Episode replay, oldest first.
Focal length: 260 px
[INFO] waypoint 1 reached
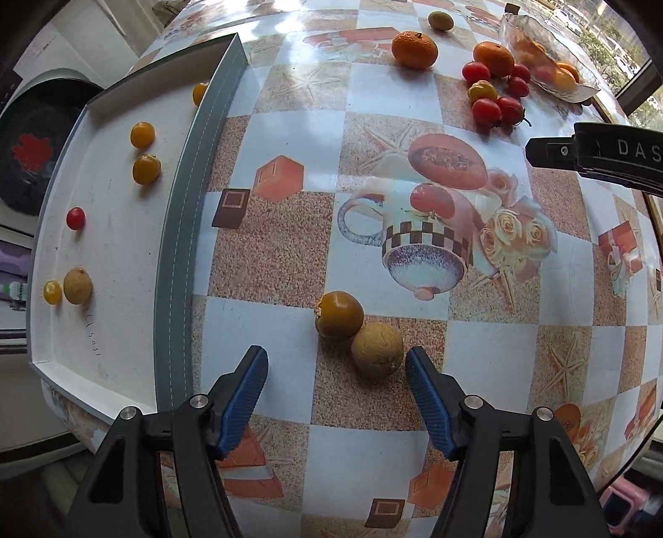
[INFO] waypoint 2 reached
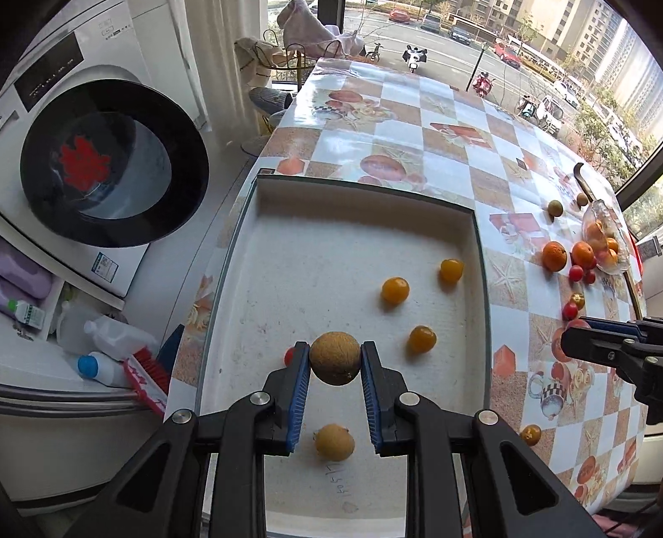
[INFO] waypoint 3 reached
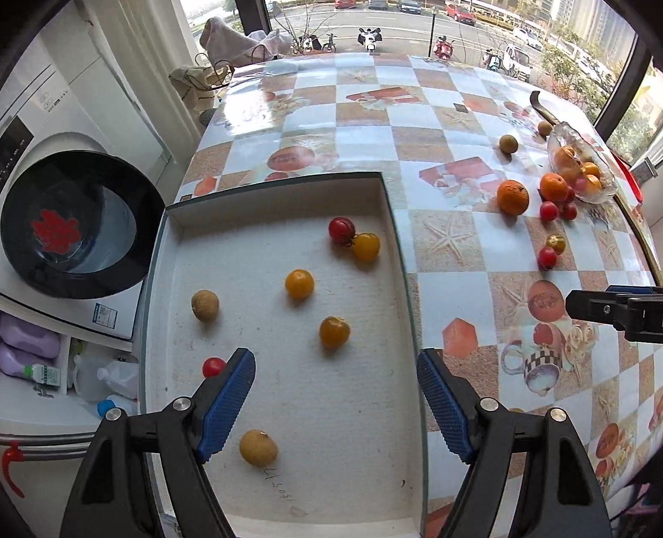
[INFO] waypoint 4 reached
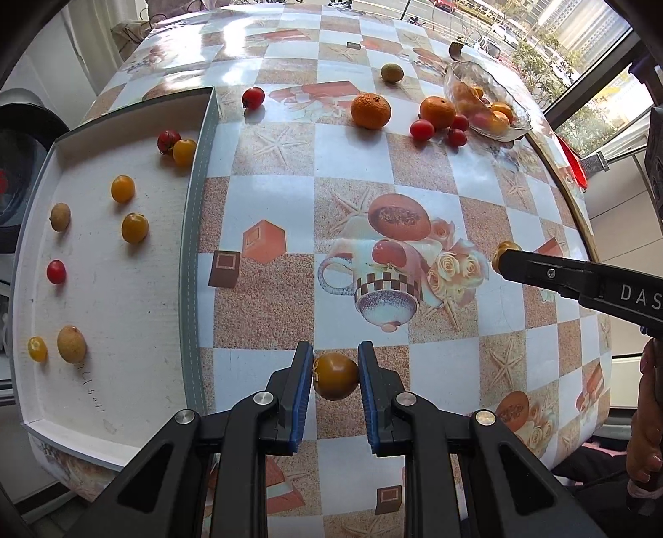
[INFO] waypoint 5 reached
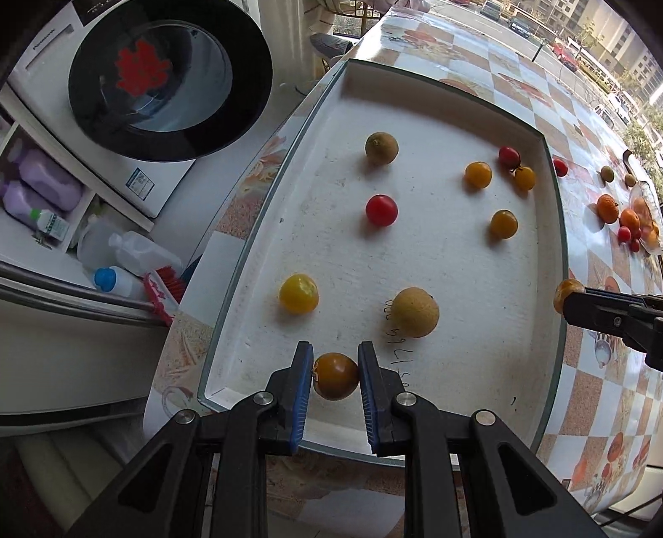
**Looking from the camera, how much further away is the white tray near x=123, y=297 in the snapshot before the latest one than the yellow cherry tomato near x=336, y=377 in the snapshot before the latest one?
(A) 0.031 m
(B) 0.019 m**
(A)

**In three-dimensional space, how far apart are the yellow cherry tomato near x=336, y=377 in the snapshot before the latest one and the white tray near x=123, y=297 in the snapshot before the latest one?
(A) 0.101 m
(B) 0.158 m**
(B)

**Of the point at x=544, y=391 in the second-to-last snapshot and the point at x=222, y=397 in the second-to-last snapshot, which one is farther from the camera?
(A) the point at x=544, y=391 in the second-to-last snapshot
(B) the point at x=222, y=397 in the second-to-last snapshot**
(A)

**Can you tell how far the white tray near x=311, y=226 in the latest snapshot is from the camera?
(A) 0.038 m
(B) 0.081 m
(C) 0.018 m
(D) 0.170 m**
(D)

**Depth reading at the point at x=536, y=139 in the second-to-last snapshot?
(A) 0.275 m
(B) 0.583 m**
(A)

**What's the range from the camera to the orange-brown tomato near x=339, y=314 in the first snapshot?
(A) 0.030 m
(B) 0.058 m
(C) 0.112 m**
(C)

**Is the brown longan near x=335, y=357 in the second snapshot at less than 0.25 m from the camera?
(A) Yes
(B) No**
(A)

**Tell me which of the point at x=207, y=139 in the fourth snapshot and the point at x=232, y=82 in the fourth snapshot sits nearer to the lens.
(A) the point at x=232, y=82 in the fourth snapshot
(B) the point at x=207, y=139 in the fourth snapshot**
(B)

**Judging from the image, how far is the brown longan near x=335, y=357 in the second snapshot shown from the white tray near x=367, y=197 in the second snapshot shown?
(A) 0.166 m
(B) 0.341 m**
(A)

